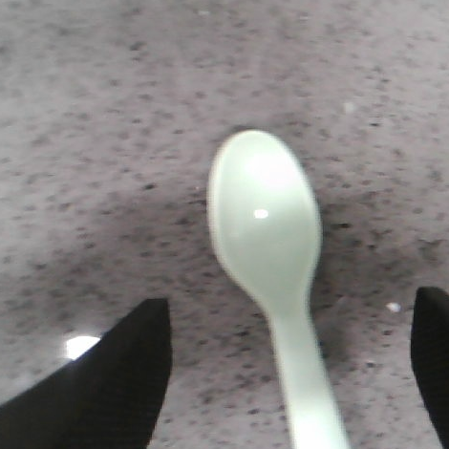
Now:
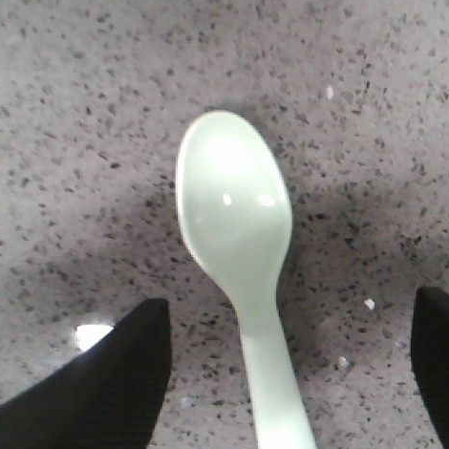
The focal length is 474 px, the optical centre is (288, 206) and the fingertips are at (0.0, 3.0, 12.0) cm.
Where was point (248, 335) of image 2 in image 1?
[282, 344]
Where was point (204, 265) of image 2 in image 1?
[239, 279]
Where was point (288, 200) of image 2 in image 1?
[318, 213]
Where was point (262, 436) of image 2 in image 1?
[297, 438]
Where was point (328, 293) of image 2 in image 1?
[353, 299]
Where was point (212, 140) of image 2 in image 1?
[246, 159]
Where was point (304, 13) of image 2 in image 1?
[324, 35]
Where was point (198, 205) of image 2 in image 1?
[232, 222]
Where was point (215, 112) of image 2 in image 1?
[247, 131]
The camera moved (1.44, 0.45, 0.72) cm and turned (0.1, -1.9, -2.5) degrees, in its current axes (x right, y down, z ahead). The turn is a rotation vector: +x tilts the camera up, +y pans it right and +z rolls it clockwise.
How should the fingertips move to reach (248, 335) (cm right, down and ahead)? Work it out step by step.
Match in image 1: (282, 344)
Lens distortion: small
With the camera's turn undone = (282, 344) rotated by (-0.1, 1.9, 2.5) degrees = (292, 345)
Disparity in x = 292 - 248 = 44 px
Pixels from centre = 292 - 288 = 4 px
Depth = (focal length * move right - pixels from centre * move ahead) / disparity = (474 * 1.44 - 4 * 0.72) / 44 = (682.56 - 2.88) / 44 = 679.68 / 44 = 15.4 cm
Right of the camera = (x - centre x) * depth / focal length = (248 - 288) * 15.4 / 474 = -1.3 cm
Down from the camera = (y - centre y) * depth / focal length = (335 - 206) * 15.4 / 474 = 4.2 cm
From the fingertips = (right, down, depth) - fingertips = (-1.3, 4.2, 15.4) - (0.0, 3.0, 12.0) = (-1.3, 1.2, 3.4) cm
Between the fingers? no
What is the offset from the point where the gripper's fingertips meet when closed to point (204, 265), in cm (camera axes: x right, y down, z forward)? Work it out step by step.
Match in image 1: (239, 279)
Lens distortion: small
With the camera's turn undone = (239, 279) rotated by (-0.1, 1.9, 2.5) degrees = (252, 278)
Disparity in x = 252 - 204 = 48 px
Pixels from centre = 252 - 288 = -36 px
Depth = (focal length * move right - pixels from centre * move ahead) / disparity = (474 * 1.44 - (-36) * 0.72) / 48 = (682.56 - (-25.92)) / 48 = 708.48 / 48 = 14.8 cm
Right of the camera = (x - centre x) * depth / focal length = (204 - 288) * 14.8 / 474 = -2.6 cm
Down from the camera = (y - centre y) * depth / focal length = (265 - 206) * 14.8 / 474 = 1.8 cm
From the fingertips = (right, down, depth) - fingertips = (-2.6, 1.8, 14.8) - (0.0, 3.0, 12.0) = (-2.6, -1.2, 2.8) cm
Between the fingers? no
